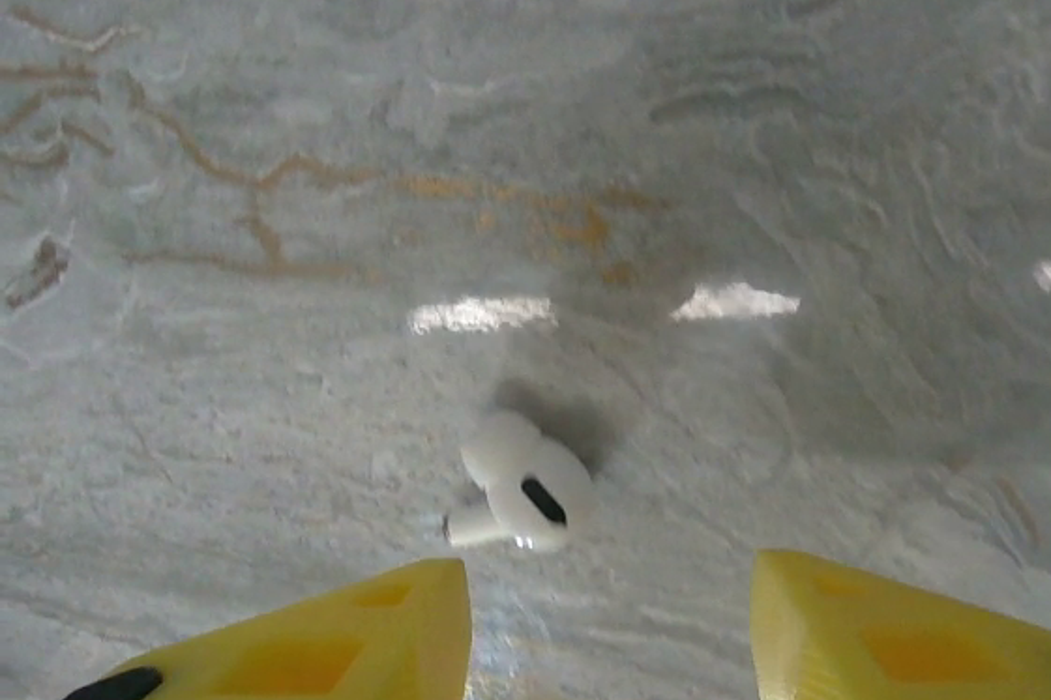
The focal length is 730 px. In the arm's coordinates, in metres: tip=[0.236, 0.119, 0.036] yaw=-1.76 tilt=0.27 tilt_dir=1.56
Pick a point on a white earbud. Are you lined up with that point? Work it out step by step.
White earbud: pixel (518, 489)
Where the gripper would land: (651, 466)
Error right in the picture: about -0.017 m
Error up in the picture: about 0.001 m
Picture right, in the arm's axes = (cos(yaw), sin(yaw)) = (cos(-1.76), sin(-1.76)) = (-0.188, -0.982)
Picture up, in the arm's axes = (-sin(yaw), cos(yaw)) = (0.982, -0.188)
Move = error right * picture right + error up * picture up = -0.017 * (-0.188, -0.982) + 0.001 * (0.982, -0.188) = (0.004, 0.017) m
New position = tip + move = (0.236, 0.119) + (0.004, 0.017) = (0.240, 0.136) m
Distance to move = sqrt(0.004^2 + 0.017^2) = 0.017 m
Lined up (within 0.02 m)? 0.017 < 0.02, so yes
